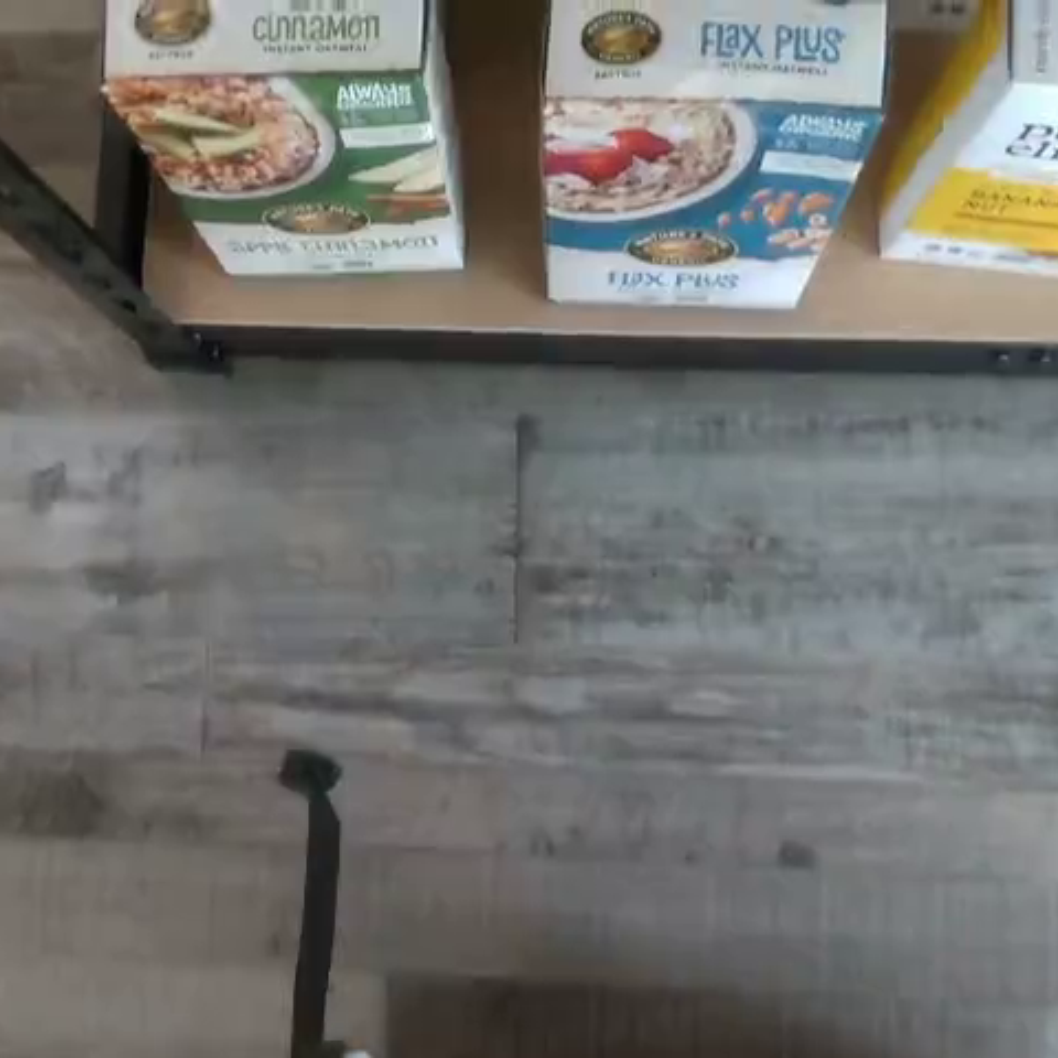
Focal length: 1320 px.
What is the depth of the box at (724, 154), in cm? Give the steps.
Physical span ~ 12.2 cm
Opposite edges: (545, 154), (865, 154)
Span in the image = 865 - 545 = 320 px
Depth = focal length * physical span / span in the image = 1320 * 12.2 / 320 = 50.3 cm
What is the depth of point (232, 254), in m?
0.67
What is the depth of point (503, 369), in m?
0.77
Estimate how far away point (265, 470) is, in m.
0.78
